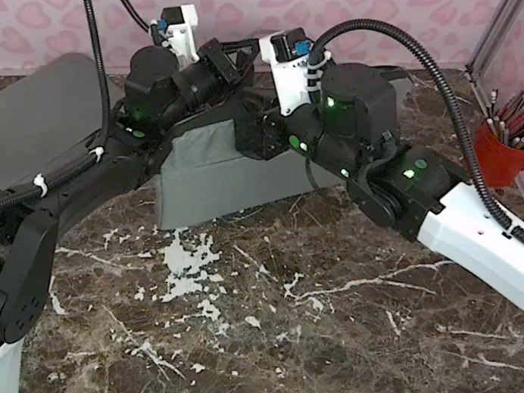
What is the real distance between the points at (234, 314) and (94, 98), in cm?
43.3
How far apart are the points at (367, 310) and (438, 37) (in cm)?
63.0
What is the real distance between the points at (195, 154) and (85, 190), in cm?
22.4
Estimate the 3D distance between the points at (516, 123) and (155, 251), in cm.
65.4
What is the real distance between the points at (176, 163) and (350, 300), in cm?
38.2
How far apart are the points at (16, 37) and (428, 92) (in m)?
0.882
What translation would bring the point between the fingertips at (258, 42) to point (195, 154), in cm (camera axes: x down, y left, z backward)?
16.1, 9.3, 4.4
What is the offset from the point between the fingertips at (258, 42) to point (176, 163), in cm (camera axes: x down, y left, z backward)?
17.3, 12.0, 3.8
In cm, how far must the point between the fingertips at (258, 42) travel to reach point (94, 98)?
26.9
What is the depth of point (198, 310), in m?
0.903
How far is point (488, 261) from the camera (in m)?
0.489
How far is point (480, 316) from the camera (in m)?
0.892
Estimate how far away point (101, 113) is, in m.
0.693
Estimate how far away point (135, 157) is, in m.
0.678
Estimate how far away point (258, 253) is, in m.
0.964
